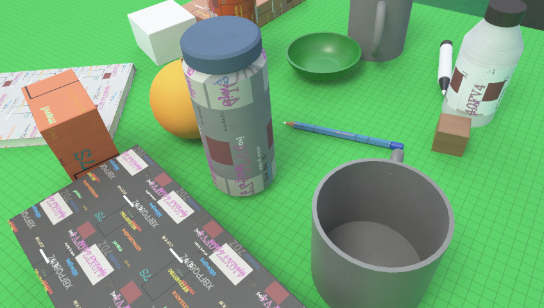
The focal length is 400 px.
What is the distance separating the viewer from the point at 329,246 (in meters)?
0.237

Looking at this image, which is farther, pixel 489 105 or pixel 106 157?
pixel 489 105

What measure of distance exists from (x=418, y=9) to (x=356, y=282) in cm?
48.3

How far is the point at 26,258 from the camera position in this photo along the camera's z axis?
0.336 metres

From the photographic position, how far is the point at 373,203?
1.038ft

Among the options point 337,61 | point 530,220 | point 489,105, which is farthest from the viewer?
point 337,61

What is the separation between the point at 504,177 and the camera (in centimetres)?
36.4

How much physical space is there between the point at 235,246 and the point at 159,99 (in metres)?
0.173

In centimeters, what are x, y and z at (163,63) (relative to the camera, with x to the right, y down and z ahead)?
(-14.4, -12.0, 52.8)

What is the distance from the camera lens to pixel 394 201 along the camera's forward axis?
0.305 metres

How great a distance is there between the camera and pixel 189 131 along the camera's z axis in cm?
38.7

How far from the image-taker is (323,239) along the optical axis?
0.242 m

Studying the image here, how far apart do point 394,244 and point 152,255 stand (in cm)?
18.7

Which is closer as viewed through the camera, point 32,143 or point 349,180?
point 349,180

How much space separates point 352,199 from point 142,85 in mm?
319

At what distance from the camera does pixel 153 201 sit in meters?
0.309

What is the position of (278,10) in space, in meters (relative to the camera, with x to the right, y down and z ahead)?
(0.009, -0.213, 0.590)
